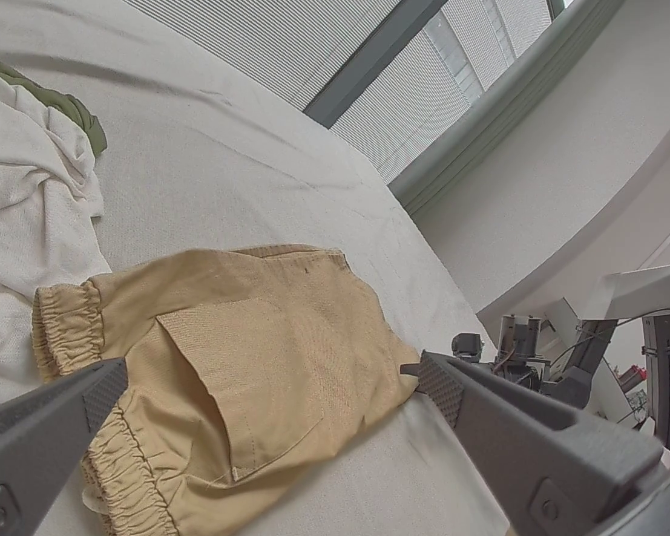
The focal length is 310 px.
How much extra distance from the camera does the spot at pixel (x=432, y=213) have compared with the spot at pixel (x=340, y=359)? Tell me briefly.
My estimate is 1.81 meters.
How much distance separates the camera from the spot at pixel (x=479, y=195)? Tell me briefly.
Depth: 2.00 meters.
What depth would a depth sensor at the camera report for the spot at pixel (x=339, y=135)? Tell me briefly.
It's about 1.48 meters away.
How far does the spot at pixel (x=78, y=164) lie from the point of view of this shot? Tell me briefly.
Roughly 0.19 meters.
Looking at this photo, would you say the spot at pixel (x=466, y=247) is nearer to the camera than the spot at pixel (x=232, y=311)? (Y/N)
N
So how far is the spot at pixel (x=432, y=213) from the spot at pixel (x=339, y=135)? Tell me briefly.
Roughly 0.98 meters in a straight line.
